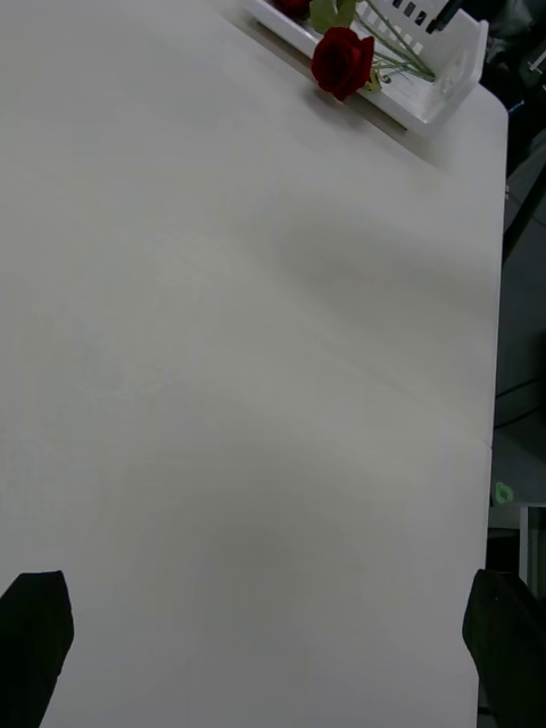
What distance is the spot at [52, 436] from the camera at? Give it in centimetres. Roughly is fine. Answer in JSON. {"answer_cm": 31}
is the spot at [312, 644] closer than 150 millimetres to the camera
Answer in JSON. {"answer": false}
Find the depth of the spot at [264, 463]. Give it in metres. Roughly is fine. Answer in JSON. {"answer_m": 0.37}
